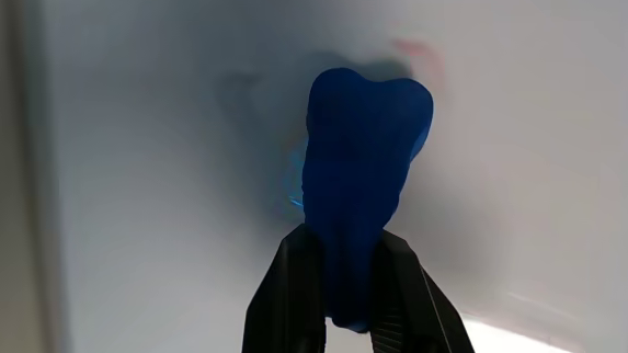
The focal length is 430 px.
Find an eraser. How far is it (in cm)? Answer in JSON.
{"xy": [365, 158], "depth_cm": 11.9}
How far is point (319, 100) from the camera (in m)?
0.12
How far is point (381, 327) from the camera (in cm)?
10.9
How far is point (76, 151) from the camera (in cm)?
14.7
